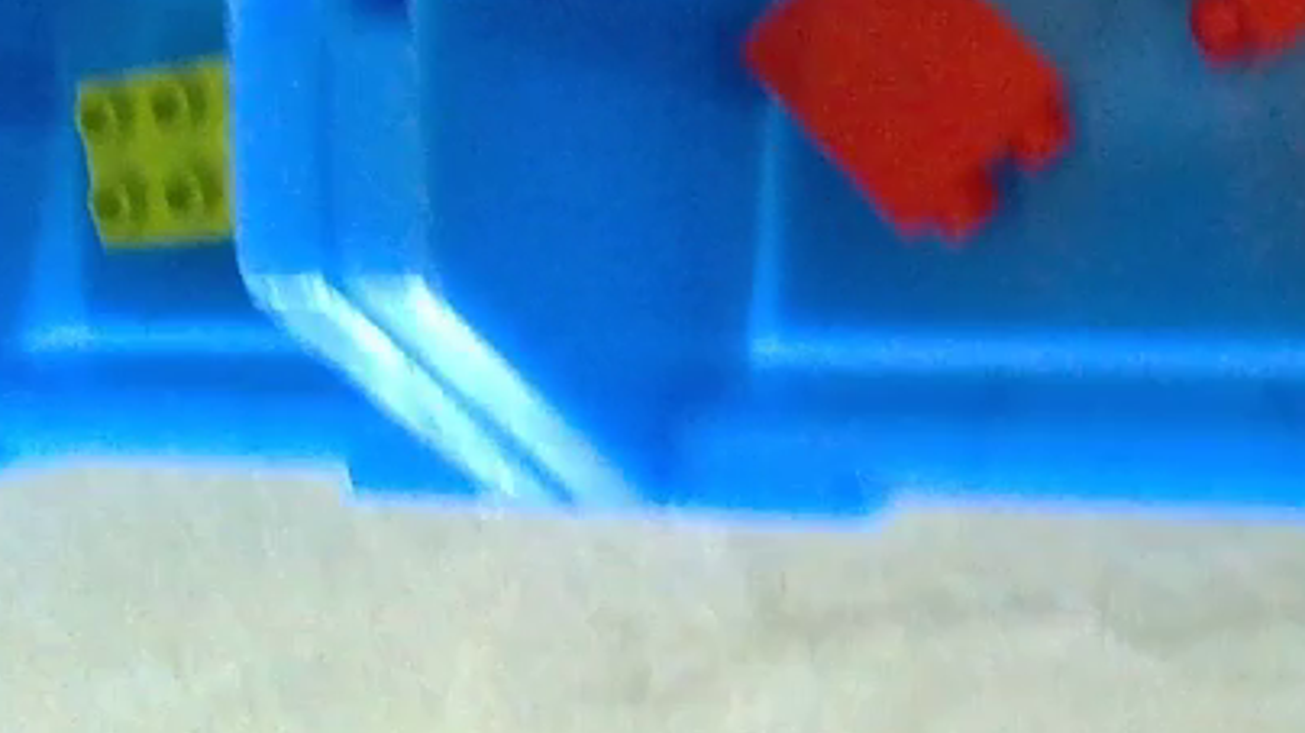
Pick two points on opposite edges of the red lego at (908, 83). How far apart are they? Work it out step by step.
True span ≈ 3.2 cm
Edge pixels: (832, 158), (990, 5)
Span in pixels = √((990 − 832)² + (158 − 5)²) = 220 px
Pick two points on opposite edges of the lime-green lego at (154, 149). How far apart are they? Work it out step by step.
True span ≈ 3.2 cm
Edge pixels: (152, 70), (157, 245)
Span in pixels = √((157 − 152)² + (245 − 70)²) = 175 px
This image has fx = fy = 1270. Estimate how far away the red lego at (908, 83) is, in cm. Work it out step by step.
Depth = focal length × true span ÷ span in pixels = 1270 × 3.2 ÷ 220 = 18.5 cm
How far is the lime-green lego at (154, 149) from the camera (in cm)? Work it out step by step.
Depth = focal length × true span ÷ span in pixels = 1270 × 3.2 ÷ 175 = 23.2 cm
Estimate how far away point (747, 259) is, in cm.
21.8
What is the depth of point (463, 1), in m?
0.131
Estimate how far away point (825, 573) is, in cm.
23.4
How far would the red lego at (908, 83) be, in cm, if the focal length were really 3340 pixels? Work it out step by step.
Depth = focal length × true span ÷ span in pixels = 3340 × 3.2 ÷ 220 = 48.6 cm
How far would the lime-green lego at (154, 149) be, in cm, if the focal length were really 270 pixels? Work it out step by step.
Depth = focal length × true span ÷ span in pixels = 270 × 3.2 ÷ 175 = 4.9 cm
